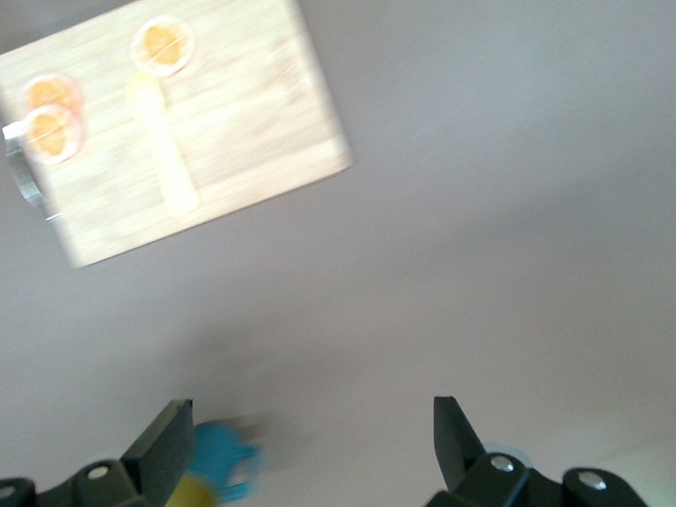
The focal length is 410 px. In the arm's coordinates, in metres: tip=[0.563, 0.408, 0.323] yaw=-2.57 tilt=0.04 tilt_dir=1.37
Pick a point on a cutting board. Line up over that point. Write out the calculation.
Cutting board: at (255, 121)
Spot straight below the gripper: (335, 268)
Offset right in the picture ~ -0.083 m
Offset up in the picture ~ 0.163 m
Picture right, in the arm's axes = (cos(yaw), sin(yaw)) = (cos(-2.57), sin(-2.57)) = (-0.841, -0.541)
Picture up, in the arm's axes = (-sin(yaw), cos(yaw)) = (0.541, -0.841)
Move = offset right * picture right + offset up * picture up = -0.083 * (-0.841, -0.541) + 0.163 * (0.541, -0.841) = (0.158, -0.092) m
New position = tip + move = (0.563, 0.408) + (0.158, -0.092) = (0.721, 0.316) m
Distance to move = sqrt(0.158**2 + (-0.092)**2) = 0.183 m
Lined up already (within 0.02 m)? 0.183 >= 0.02, so no
